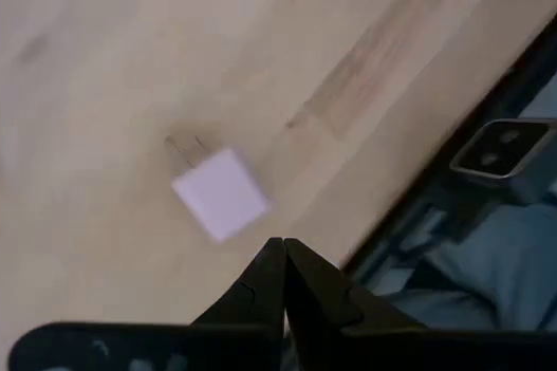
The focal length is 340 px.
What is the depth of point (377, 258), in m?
0.232
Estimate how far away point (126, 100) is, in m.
0.195
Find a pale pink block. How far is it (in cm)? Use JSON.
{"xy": [220, 195], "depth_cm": 18.6}
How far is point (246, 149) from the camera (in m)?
0.211
